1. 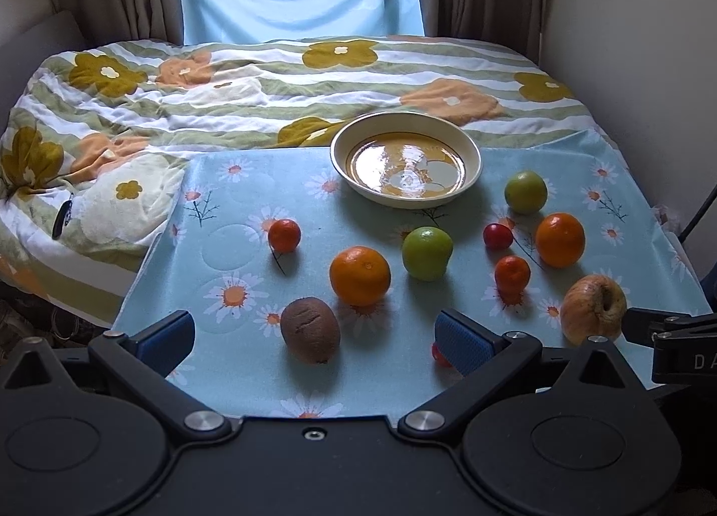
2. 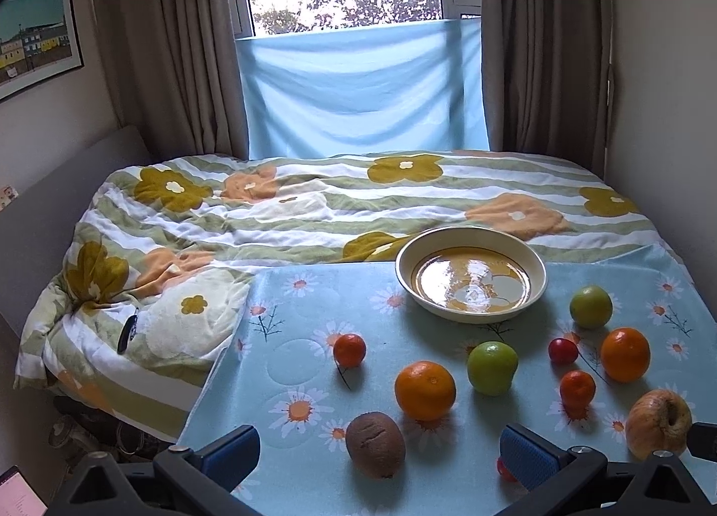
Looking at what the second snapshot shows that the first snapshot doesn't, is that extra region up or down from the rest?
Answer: Up.
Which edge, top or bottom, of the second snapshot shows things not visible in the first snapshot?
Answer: Top.
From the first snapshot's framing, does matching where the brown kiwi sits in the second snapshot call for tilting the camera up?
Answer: Yes.
